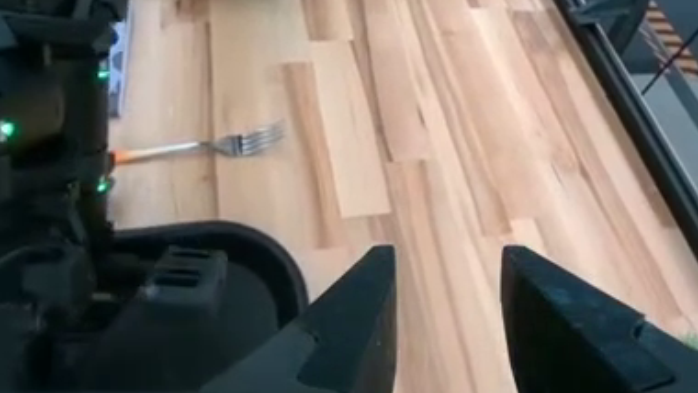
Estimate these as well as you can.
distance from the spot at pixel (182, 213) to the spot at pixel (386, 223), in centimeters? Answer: 15.9cm
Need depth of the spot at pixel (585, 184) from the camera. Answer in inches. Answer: 20.5in
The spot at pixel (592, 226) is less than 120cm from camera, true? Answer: yes
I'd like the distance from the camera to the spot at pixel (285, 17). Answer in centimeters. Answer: 60.9cm
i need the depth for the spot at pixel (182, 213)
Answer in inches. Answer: 18.5in
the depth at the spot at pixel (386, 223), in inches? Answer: 19.0in
